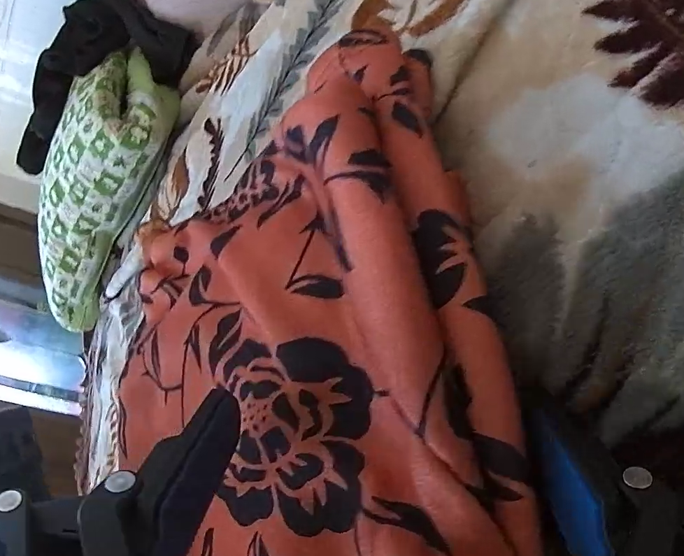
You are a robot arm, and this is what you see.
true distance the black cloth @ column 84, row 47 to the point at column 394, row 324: 71.5 centimeters.
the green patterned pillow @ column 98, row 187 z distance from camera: 54.0 centimeters.
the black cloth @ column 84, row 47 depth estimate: 52.7 centimeters.
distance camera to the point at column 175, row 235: 23.9 centimeters.
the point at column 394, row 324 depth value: 10.1 centimeters.
